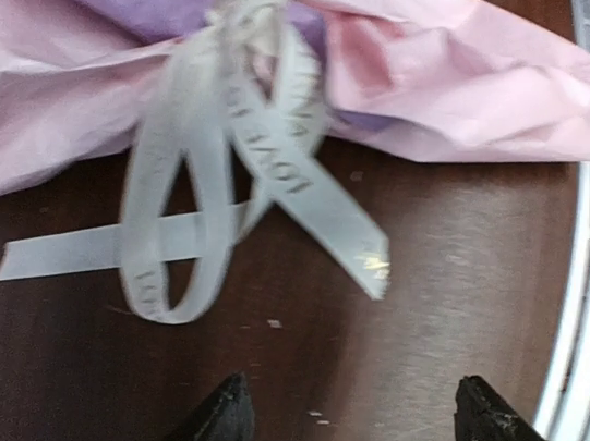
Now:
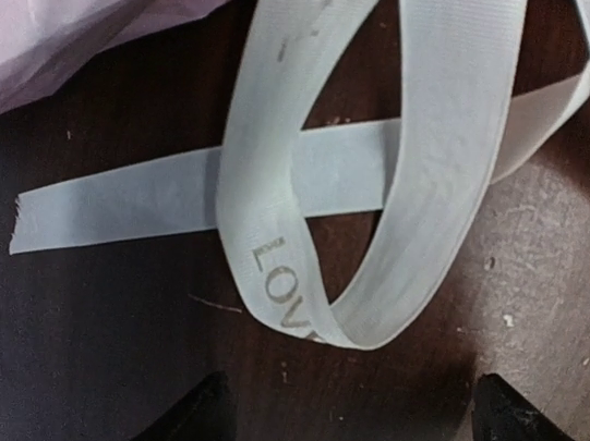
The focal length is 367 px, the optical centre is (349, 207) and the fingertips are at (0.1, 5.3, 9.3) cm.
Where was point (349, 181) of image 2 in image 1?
[181, 243]
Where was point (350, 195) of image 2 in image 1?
[183, 250]
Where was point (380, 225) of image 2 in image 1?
[196, 266]
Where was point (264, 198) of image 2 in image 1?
[142, 251]
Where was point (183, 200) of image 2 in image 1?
[103, 251]
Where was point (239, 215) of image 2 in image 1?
[130, 259]
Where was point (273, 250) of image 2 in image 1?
[147, 277]
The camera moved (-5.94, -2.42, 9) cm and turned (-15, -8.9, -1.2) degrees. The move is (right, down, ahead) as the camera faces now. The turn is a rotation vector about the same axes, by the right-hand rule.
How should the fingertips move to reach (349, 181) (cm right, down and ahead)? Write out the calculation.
Match in image 1: (181, 243)
Lens distortion: too large to triangulate
Depth ≈ 9.9 cm
Right of the camera = (x - centre x) × depth / focal length = (349 - 349) × 9.9 / 367 = 0.0 cm
Down from the camera = (y - centre y) × depth / focal length = (181 - 207) × 9.9 / 367 = -0.7 cm
From the fingertips = (right, down, depth) - fingertips = (0.0, -0.7, 9.9) - (0.1, 5.3, 9.3) = (-0.1, -6.0, 0.6) cm
Would the fingertips close on that exact spot? no
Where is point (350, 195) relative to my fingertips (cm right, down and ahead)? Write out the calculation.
Match in image 1: (183, 250)
Lens distortion: too large to triangulate
Depth ≈ 9.9 cm
Right of the camera = (x - centre x) × depth / focal length = (350 - 349) × 9.9 / 367 = 0.0 cm
Down from the camera = (y - centre y) × depth / focal length = (195 - 207) × 9.9 / 367 = -0.3 cm
From the fingertips = (right, down, depth) - fingertips = (0.0, -0.3, 9.9) - (0.1, 5.3, 9.3) = (-0.1, -5.6, 0.6) cm
Would the fingertips close on that exact spot? no
